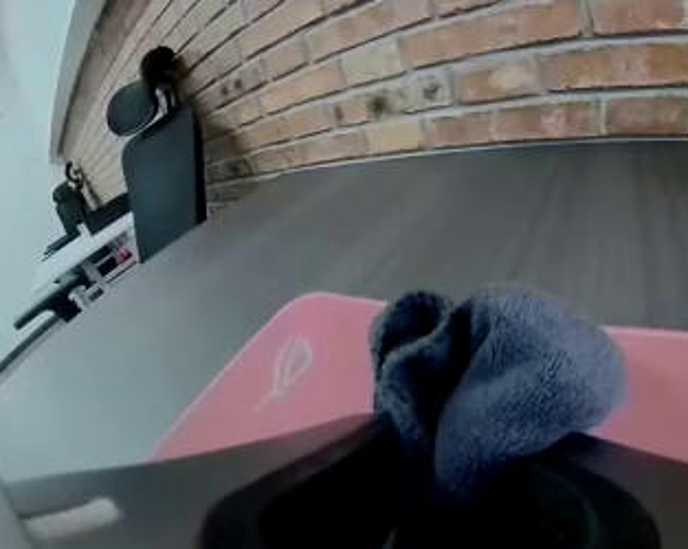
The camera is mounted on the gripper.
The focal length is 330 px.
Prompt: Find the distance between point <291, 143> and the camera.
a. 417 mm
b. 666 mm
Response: b. 666 mm

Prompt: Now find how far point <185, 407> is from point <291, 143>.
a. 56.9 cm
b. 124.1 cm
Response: a. 56.9 cm

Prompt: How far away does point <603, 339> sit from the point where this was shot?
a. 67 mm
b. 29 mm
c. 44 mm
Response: a. 67 mm

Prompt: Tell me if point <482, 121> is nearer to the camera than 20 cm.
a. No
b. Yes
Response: a. No

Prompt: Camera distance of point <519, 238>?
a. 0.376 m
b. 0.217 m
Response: b. 0.217 m

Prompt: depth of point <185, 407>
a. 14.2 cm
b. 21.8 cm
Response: b. 21.8 cm

